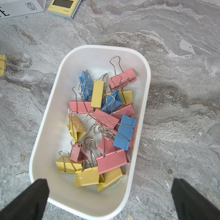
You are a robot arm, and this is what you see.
> L/R offset to the shallow white plastic storage box at pixel (53, 125) from the tips?
left by 4.2 in
> Can you tell how far the shallow white plastic storage box at pixel (53, 125) is from the camera?
10.1 in
